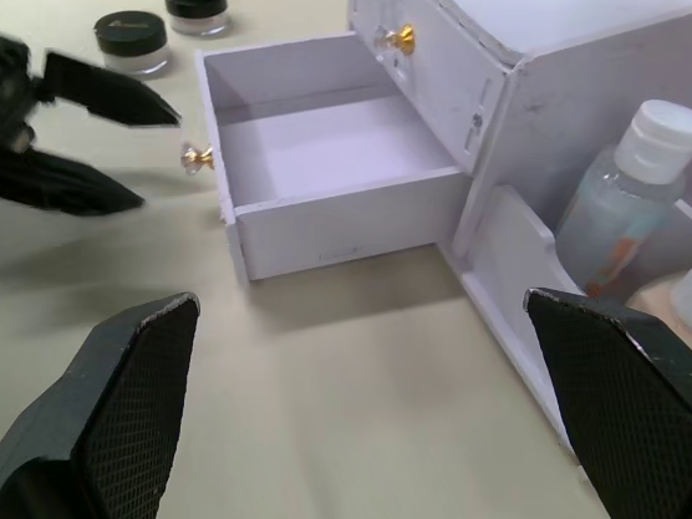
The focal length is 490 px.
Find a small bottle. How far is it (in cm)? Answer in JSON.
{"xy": [627, 192], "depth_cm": 17.2}
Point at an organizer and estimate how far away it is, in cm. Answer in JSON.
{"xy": [446, 123], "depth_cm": 21.8}
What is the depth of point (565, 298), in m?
0.09
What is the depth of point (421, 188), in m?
0.22
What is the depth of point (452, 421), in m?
0.21
